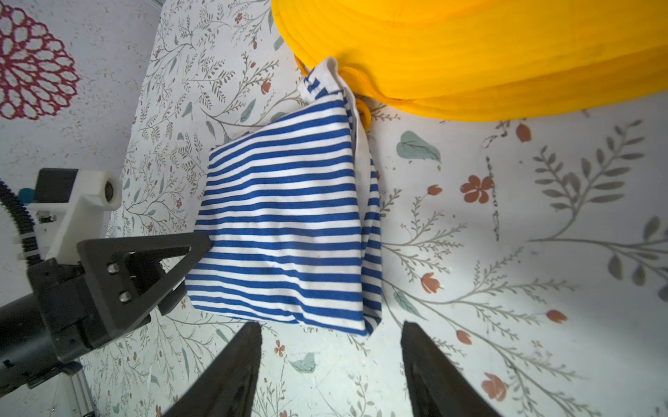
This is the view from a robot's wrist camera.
Query: Drag the yellow hat horizontally toward the nearest side edge of the frame. Which of its sides is at the front, right or left?
Result: right
Query: From the camera's view, which way, left or right, would the yellow hat need to slide to meet the gripper?
Result: left
